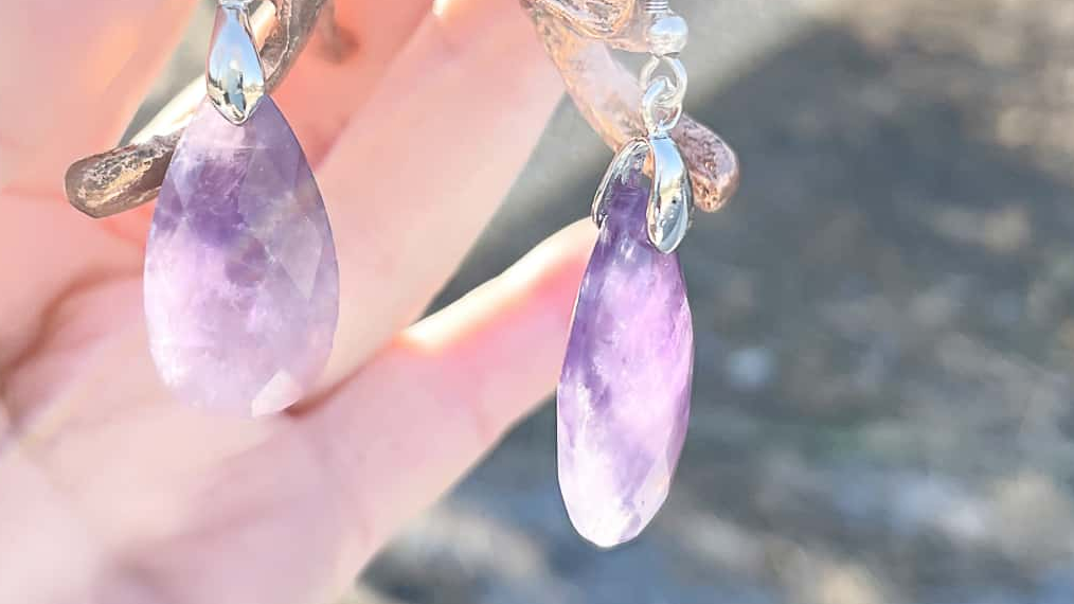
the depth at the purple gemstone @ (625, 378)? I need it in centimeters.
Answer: 16.8 cm
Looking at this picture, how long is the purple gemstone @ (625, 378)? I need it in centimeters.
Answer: 2.8 cm
